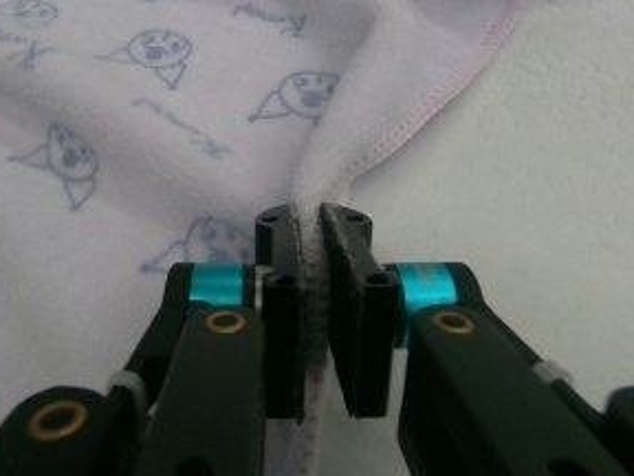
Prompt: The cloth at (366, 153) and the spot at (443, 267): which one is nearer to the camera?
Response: spot at (443, 267)

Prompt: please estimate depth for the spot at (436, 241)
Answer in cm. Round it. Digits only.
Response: 12

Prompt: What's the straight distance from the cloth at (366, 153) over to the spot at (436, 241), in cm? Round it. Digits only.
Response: 3

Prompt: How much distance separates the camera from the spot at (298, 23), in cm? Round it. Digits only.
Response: 14

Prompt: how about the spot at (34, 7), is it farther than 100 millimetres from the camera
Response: Yep

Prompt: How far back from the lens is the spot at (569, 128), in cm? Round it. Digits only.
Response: 14

